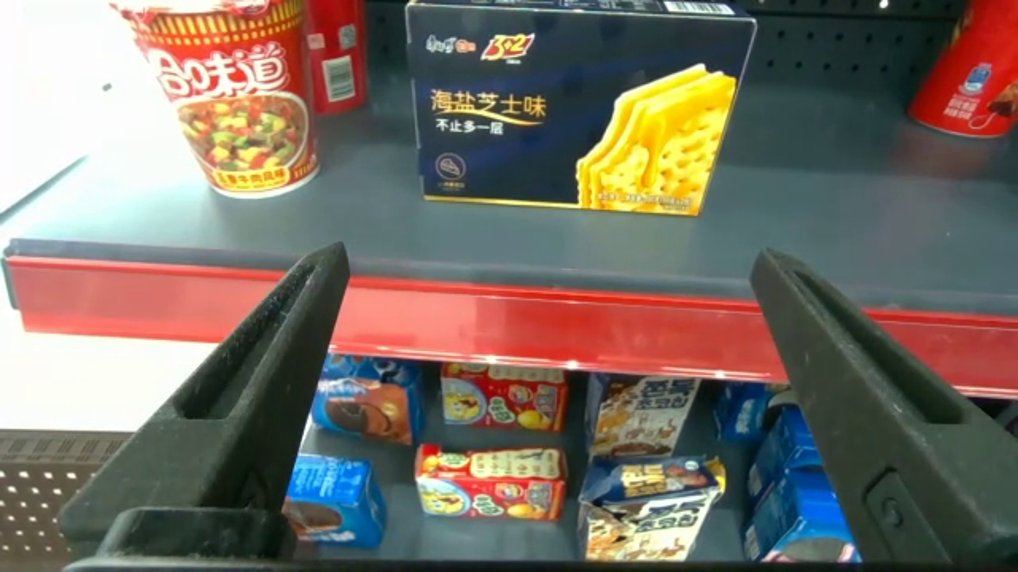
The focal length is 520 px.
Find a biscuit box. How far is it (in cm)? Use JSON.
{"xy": [575, 89], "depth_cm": 24.2}
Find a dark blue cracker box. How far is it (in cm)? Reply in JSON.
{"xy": [334, 507], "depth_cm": 47.8}
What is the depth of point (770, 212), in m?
0.28
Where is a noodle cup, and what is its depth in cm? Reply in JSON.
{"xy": [220, 46], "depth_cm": 23.4}
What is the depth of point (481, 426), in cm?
61.4
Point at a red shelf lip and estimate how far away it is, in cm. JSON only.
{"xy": [627, 332], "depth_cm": 23.7}
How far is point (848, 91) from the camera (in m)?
0.41
